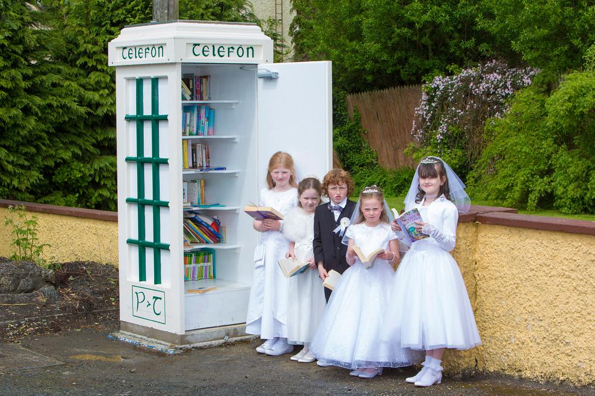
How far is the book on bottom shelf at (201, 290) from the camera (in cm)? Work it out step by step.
Edge pixels: (186, 292), (216, 288)
True size ≈ 27.8 cm
Apparent size = √((216 - 186)² + (292 - 288)²) = 30 px
Focal length ≈ 810 px
Distance from the camera = focal length × true size / apparent size = 810 × 27.8 / 30 = 750.6 cm
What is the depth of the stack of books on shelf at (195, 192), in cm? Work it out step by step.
Edge pixels: (193, 180), (193, 206)
True size ≈ 24.6 cm
Apparent size = 206 - 180 = 26 px
Distance from the camera = focal length × true size / apparent size = 810 × 24.6 / 26 = 766.4 cm
